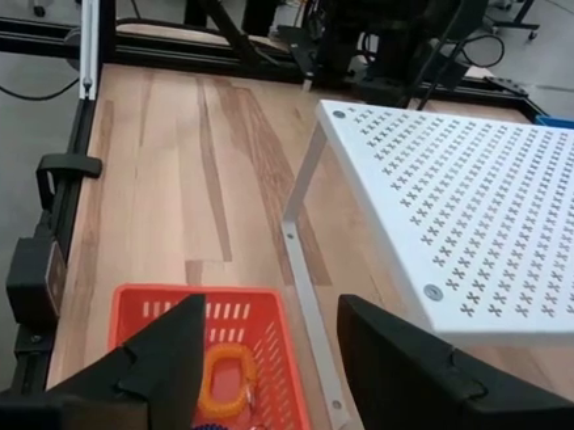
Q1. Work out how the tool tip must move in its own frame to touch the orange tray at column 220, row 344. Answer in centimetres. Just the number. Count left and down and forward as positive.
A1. (1.9, 12.3, 16.3)

